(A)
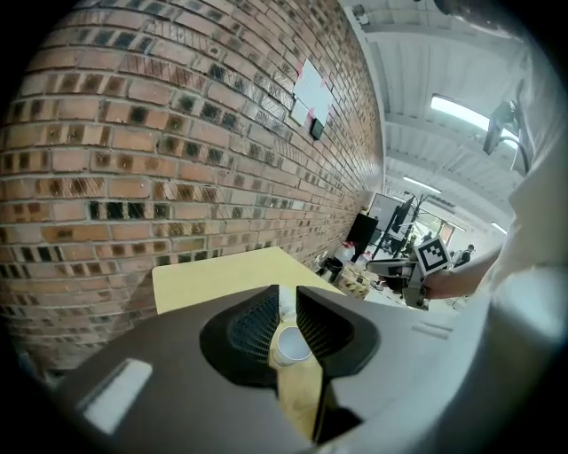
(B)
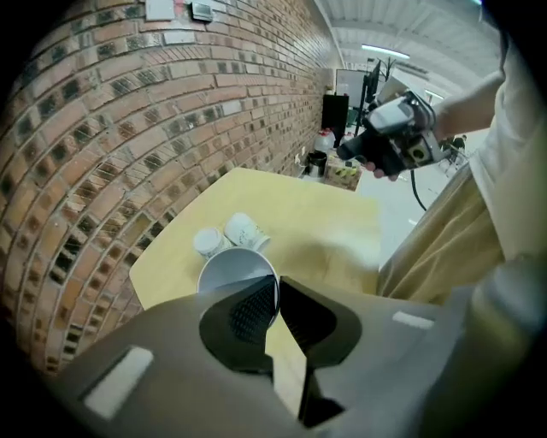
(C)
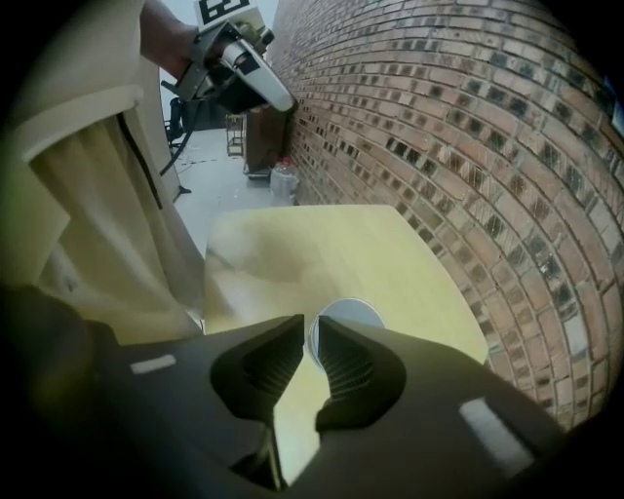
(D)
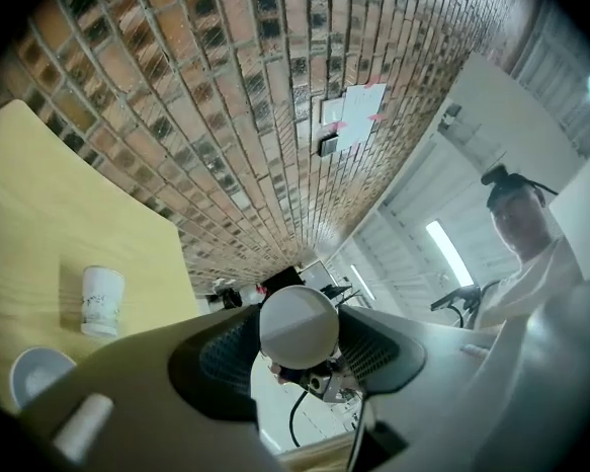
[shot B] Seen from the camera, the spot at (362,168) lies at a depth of 1.82 m.
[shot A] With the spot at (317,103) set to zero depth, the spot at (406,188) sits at 2.61 m.
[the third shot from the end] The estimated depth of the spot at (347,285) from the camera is 0.22 m.
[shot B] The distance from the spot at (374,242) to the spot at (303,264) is 0.19 m.
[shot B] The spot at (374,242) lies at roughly 0.27 m from the camera.
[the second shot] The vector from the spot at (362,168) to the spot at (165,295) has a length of 2.51 m.
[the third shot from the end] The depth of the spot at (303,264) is 0.26 m.
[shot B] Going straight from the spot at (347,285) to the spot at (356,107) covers 3.45 m.
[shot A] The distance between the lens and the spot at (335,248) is 2.09 m.
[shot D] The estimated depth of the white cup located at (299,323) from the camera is 0.10 m.
